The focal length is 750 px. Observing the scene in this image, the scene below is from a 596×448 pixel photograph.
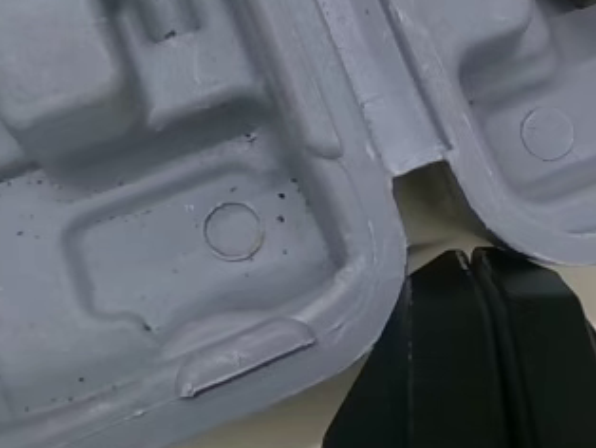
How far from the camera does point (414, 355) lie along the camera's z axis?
0.234ft

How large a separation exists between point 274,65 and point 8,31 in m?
0.031

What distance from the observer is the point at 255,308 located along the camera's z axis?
97 mm

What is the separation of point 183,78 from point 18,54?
0.062 ft

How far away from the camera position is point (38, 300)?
102mm

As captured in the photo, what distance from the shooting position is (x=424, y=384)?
0.067 meters

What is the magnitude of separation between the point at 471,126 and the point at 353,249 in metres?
0.021

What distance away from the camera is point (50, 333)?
0.101 meters

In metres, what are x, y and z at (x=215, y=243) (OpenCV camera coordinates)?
(-0.011, 0.003, 0.102)

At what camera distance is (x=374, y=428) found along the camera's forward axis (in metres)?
0.067

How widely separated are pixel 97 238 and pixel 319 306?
33mm

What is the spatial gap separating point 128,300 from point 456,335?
0.152 ft

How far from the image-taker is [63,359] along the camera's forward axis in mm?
100

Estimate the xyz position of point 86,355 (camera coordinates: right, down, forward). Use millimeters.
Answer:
(-26, 17, 100)

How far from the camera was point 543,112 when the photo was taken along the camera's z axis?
0.104 m

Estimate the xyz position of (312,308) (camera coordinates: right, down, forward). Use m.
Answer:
(0.002, 0.010, 0.089)

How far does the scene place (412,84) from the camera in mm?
90
